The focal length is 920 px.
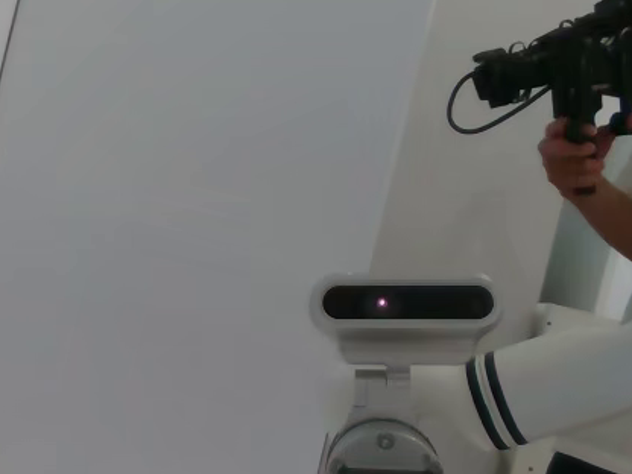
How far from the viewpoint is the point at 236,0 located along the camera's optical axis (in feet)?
2.945

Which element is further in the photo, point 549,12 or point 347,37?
point 549,12

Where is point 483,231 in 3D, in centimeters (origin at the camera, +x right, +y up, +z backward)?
(34.8, 1.0, -197.2)

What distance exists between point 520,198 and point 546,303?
280 millimetres

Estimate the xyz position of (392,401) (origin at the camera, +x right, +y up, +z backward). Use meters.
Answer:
(0.045, -0.096, -0.544)

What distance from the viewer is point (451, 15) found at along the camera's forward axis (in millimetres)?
2006

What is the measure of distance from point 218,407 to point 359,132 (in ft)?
0.973

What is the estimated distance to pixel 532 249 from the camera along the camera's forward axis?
6.452 feet

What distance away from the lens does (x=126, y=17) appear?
2.937 feet

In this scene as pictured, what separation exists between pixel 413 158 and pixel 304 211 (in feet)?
3.719

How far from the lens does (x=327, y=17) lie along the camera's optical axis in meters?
0.899

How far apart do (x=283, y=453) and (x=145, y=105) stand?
36.0 cm

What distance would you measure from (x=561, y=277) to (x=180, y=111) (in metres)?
1.445

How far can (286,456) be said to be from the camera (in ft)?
2.863

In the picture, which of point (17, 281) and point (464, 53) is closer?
point (17, 281)

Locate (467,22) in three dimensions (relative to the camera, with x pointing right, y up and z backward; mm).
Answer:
(315, 451, -2001)

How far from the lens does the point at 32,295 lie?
88.3cm

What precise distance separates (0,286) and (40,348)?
0.072 m

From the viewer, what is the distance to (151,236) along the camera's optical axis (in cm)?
88.6

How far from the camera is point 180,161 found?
2.921 feet
